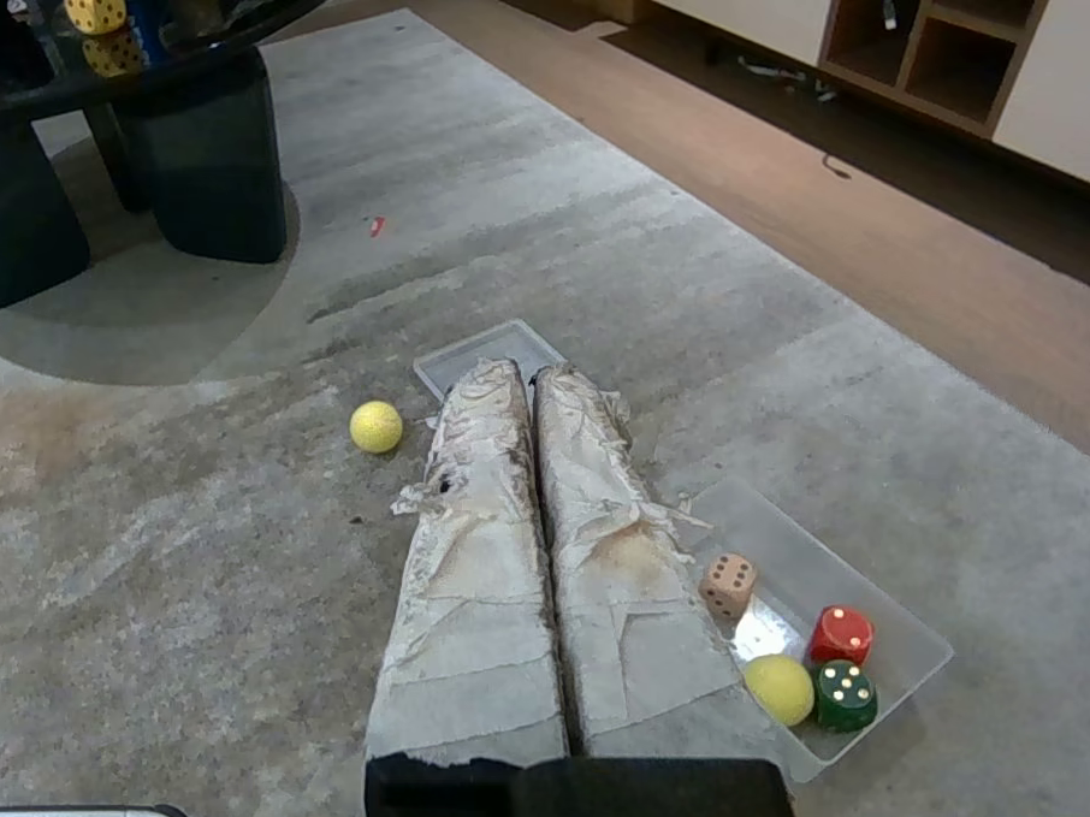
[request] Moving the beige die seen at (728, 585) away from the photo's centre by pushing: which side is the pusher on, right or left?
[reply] left
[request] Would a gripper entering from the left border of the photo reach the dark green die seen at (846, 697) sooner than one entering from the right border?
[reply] no
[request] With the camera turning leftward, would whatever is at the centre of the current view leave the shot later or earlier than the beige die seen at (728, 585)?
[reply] later
